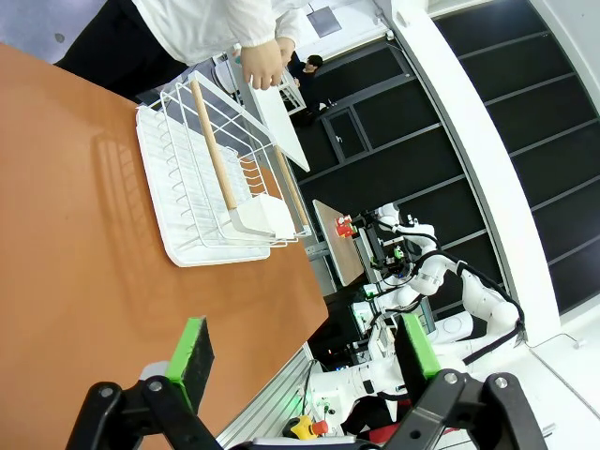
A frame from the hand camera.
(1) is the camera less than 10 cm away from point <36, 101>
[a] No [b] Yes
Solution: [a]
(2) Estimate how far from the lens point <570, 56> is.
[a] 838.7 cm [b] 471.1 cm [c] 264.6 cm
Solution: [c]
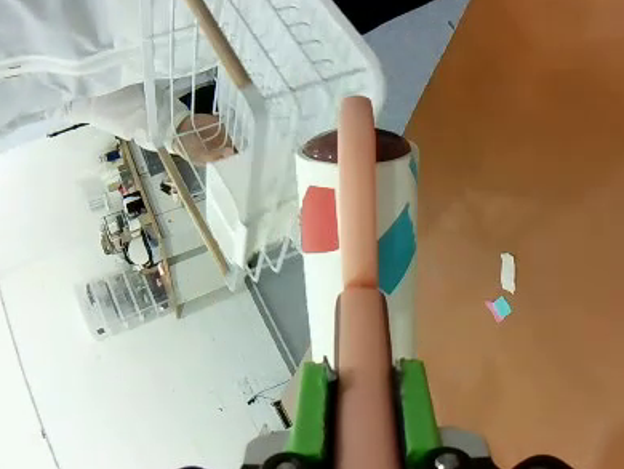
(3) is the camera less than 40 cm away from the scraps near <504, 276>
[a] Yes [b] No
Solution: [b]
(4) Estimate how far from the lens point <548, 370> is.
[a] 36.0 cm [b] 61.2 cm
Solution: [b]
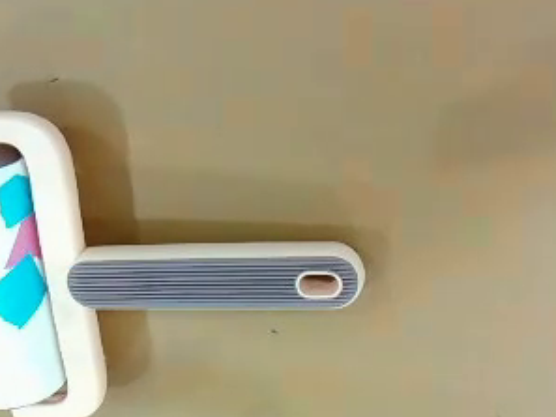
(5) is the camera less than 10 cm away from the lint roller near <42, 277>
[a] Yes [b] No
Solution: [b]
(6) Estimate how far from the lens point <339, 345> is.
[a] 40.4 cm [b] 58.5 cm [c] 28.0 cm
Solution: [c]
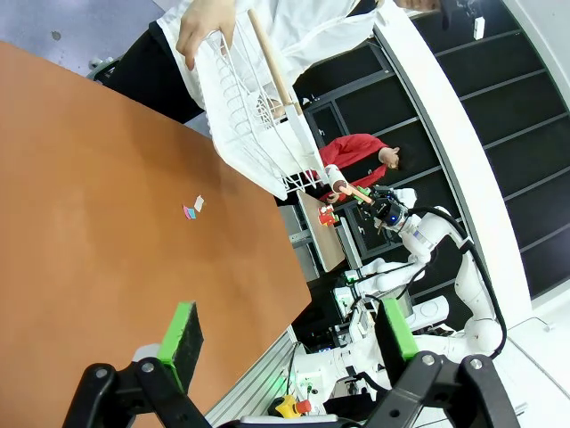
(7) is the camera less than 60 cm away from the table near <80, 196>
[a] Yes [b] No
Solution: [a]
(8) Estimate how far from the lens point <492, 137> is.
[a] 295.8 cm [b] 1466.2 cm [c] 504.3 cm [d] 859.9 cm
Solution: [a]
